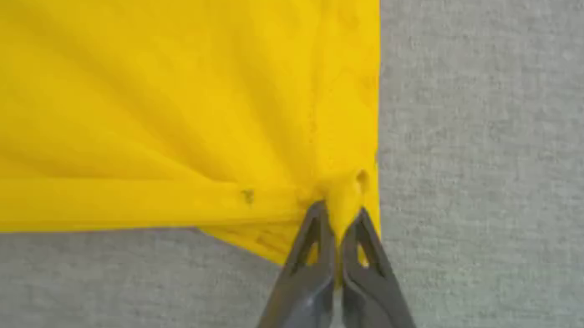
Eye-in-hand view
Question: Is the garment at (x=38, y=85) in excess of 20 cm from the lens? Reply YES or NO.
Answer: NO

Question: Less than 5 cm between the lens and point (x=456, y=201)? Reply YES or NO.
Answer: NO

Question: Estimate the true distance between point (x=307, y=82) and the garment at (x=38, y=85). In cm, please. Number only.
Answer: 7.7

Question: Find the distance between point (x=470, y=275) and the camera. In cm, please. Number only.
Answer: 10.6

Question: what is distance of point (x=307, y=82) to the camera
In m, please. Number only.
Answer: 0.118

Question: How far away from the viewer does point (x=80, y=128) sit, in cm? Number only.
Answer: 11.9

